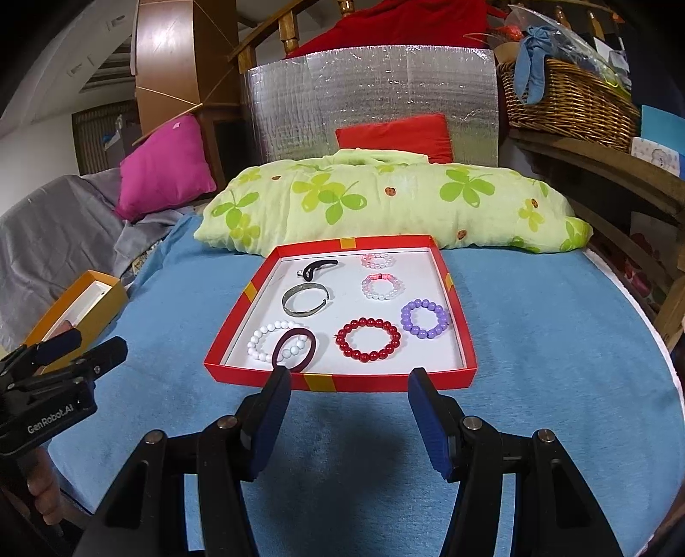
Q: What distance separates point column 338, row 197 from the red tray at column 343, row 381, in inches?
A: About 13.3 in.
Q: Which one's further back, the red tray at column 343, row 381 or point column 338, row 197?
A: Point column 338, row 197.
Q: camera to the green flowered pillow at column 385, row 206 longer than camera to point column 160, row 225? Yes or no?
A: No.
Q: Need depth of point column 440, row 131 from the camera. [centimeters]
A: About 75.5 cm.
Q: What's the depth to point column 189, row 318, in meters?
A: About 0.359 m.
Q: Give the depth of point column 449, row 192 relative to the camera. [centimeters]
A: About 39.0 cm.
